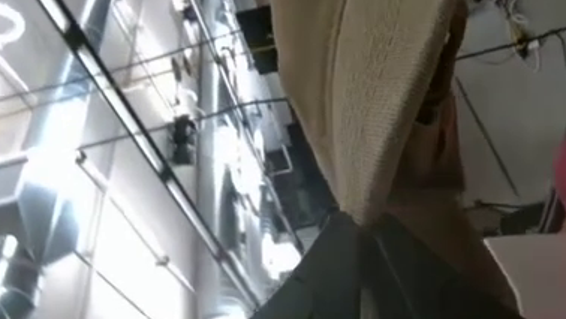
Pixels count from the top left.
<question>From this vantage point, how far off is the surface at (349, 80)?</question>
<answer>About 11.6 cm</answer>
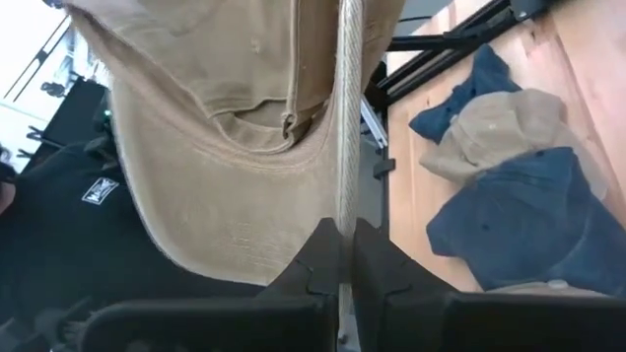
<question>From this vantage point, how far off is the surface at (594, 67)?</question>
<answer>About 42.7 cm</answer>
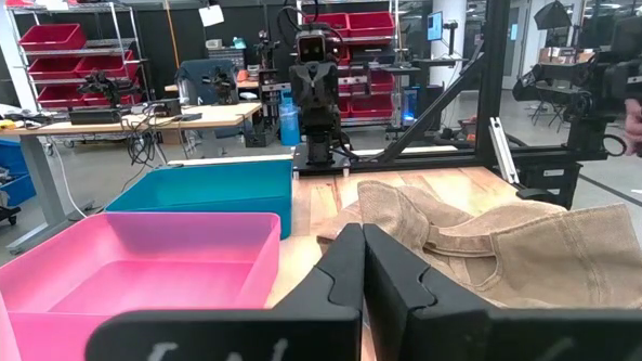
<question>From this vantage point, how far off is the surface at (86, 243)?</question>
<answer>About 44.4 cm</answer>
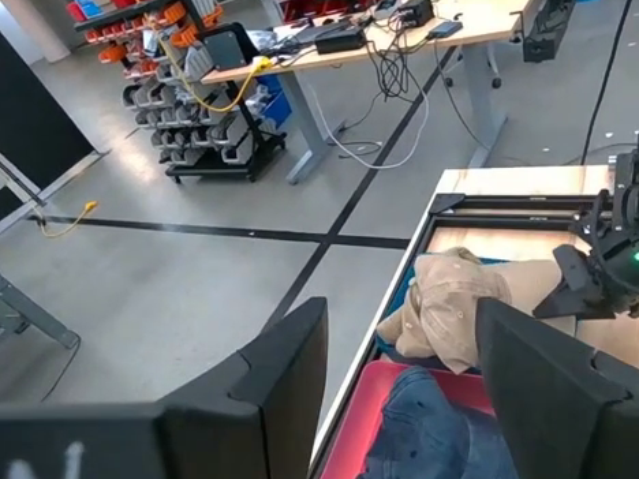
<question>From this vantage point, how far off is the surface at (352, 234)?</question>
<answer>About 244.7 cm</answer>
